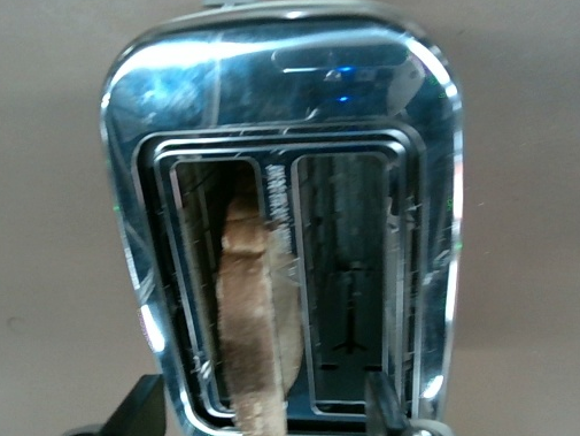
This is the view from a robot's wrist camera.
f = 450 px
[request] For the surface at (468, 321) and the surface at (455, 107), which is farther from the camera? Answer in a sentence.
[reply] Of the pair the surface at (468, 321) and the surface at (455, 107), the one farther out is the surface at (468, 321).
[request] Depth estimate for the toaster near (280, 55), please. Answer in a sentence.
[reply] The toaster near (280, 55) appears at a camera distance of 16.1 cm.
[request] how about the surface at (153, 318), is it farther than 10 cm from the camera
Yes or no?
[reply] Yes
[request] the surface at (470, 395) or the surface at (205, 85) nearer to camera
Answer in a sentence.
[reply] Measured from the camera, the closer of the surface at (470, 395) and the surface at (205, 85) is the surface at (205, 85).
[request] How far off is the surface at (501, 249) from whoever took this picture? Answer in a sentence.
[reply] The picture puts the surface at (501, 249) at a depth of 37.6 cm.
